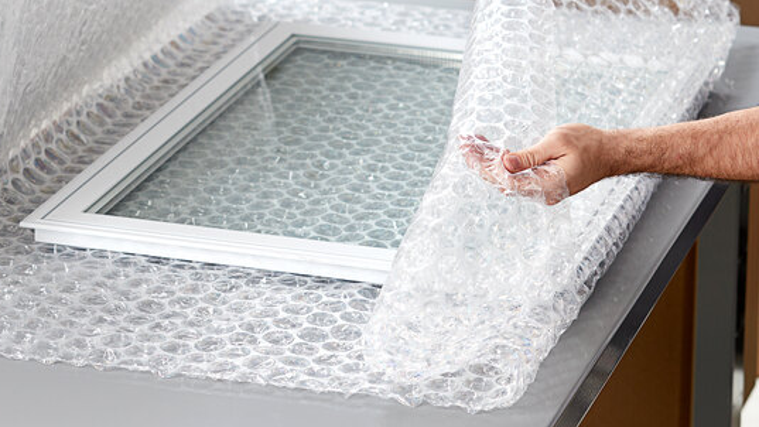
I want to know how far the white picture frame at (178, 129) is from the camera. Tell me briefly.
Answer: The distance from the camera to the white picture frame at (178, 129) is 2.83 metres.
